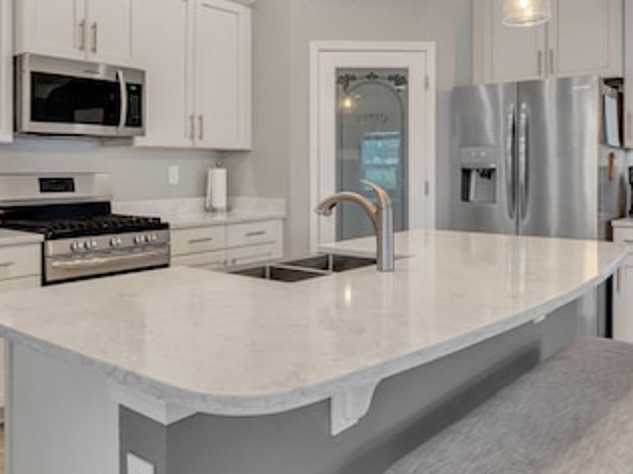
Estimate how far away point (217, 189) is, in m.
4.629
